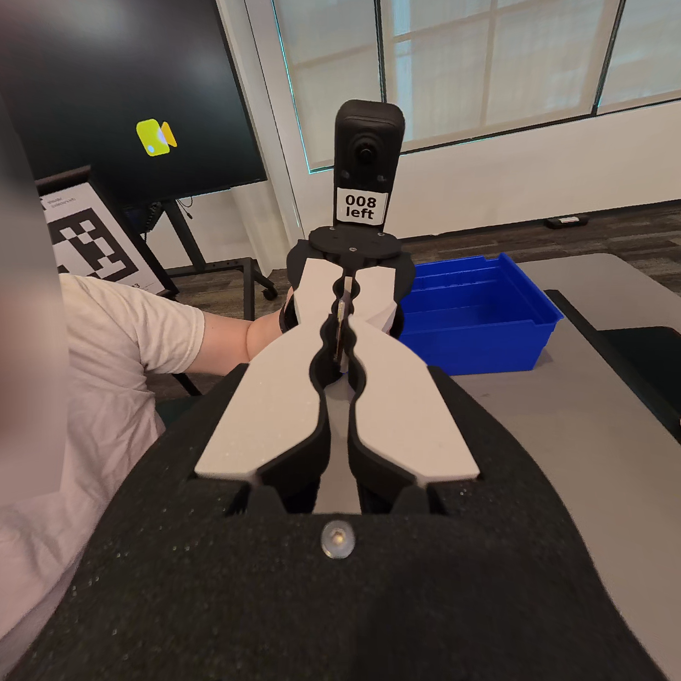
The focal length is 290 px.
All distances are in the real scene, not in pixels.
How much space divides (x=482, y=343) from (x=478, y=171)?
2659mm

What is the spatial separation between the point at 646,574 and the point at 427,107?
9.545ft

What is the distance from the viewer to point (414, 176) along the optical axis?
8.150 ft

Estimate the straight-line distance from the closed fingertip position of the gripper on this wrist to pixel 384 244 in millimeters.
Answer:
103

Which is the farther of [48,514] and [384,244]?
[48,514]

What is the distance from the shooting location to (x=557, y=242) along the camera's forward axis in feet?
7.50

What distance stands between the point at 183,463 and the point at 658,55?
3535 millimetres

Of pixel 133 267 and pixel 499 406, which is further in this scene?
pixel 133 267

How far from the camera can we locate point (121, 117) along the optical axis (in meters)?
1.33

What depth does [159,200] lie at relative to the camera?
1557 millimetres

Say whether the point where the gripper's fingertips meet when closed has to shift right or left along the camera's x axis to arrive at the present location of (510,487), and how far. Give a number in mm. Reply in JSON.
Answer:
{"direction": "right", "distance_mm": 37}

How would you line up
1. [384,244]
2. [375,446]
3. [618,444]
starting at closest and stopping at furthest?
[375,446] → [384,244] → [618,444]

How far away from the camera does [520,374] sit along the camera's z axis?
1.381ft

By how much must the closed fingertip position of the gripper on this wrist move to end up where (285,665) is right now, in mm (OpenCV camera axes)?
(-7, 52, -106)

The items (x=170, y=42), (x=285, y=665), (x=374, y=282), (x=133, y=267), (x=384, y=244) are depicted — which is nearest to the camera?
(x=285, y=665)

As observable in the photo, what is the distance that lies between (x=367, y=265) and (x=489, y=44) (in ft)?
9.58

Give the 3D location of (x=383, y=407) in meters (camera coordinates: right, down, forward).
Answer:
(0.012, 0.019, 0.079)

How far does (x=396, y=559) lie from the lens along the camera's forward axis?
0.05m

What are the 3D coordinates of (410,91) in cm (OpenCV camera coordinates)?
(54.7, -193.3, 221.9)

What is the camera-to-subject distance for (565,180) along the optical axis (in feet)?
7.82

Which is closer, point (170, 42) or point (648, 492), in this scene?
point (648, 492)

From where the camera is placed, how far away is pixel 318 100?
2.31m

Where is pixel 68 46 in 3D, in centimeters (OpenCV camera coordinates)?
(-112.9, -122.1, 118.9)

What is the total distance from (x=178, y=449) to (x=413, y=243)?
2997mm

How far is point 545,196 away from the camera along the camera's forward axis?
2466 millimetres

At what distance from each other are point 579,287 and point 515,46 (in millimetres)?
2568

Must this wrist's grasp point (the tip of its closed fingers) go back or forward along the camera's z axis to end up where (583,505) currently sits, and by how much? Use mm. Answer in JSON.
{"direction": "forward", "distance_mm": 140}
